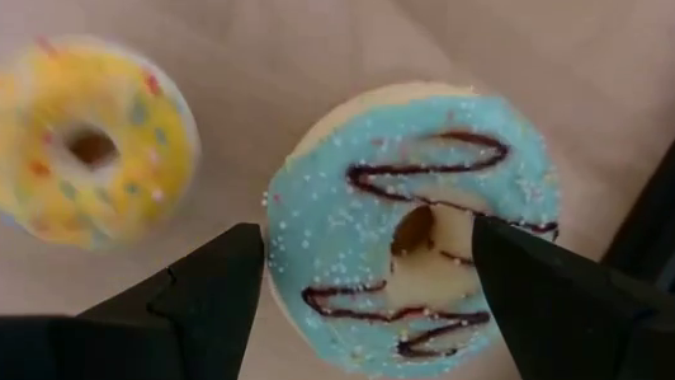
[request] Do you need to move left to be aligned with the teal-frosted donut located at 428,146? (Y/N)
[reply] N
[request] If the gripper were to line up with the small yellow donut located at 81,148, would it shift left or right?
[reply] left
